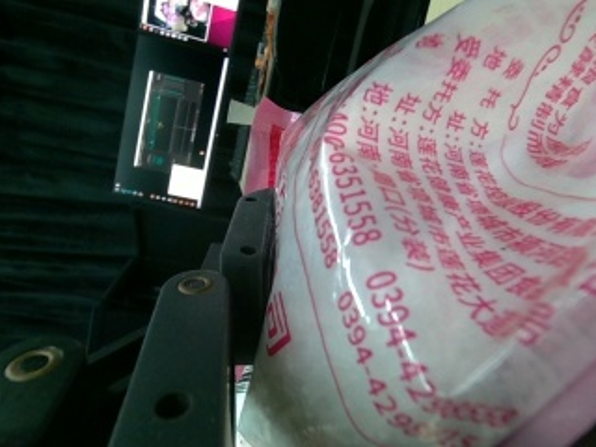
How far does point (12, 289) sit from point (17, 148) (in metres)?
0.70

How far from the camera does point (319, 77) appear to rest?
1112 millimetres

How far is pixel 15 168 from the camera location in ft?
6.26

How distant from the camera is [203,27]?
1.62 metres

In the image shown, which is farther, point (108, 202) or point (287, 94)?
point (108, 202)

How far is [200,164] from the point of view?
66.88 inches

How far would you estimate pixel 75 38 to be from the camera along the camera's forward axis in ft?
6.01

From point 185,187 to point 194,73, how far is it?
0.47m

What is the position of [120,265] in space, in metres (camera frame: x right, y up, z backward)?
(-0.888, -0.209, -2.020)

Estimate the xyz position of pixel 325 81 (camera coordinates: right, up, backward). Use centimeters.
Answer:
(7.5, 39.7, -112.4)

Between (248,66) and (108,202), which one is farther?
(108,202)

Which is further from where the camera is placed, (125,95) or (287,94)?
(125,95)

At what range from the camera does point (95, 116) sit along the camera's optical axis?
189.5cm

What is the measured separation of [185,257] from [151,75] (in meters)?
0.80

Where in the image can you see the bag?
(487,244)

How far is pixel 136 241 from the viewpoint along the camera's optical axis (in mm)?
1912

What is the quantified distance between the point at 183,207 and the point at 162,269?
1.144 feet

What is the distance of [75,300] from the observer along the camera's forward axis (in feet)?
6.67
